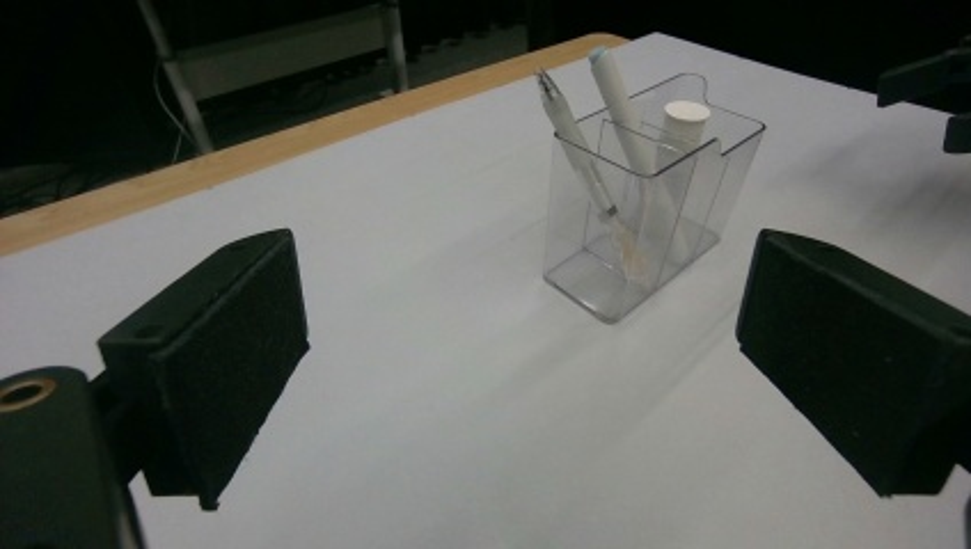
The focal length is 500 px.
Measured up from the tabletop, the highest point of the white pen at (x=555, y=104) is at 12.9 centimetres.
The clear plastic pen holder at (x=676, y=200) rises 10.2 centimetres from the tabletop.
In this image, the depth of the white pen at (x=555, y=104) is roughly 24.6 centimetres.
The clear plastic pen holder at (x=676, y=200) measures 15.1 centimetres across.
